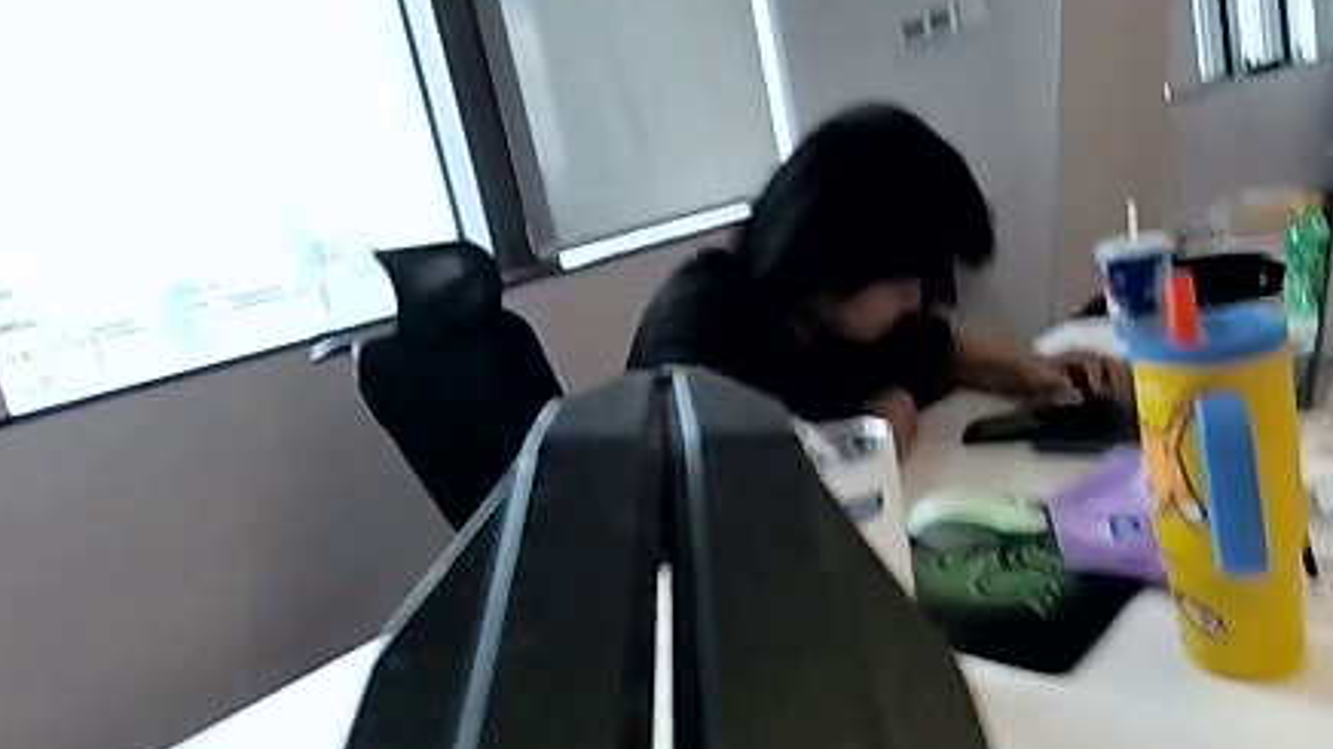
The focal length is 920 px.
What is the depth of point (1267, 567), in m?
0.52
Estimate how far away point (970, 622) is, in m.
0.69
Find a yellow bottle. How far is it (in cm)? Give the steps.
Position in the image: (1212, 386)
Edge pixels: (1204, 317), (1257, 677)
Span in the image = sqrt((1257 - 1204)^2 + (677 - 317)^2) = 364 px
Physical span ≈ 21.6 cm
Depth = focal length * physical span / span in the image = 920 * 21.6 / 364 = 54.6 cm
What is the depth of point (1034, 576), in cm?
73.5
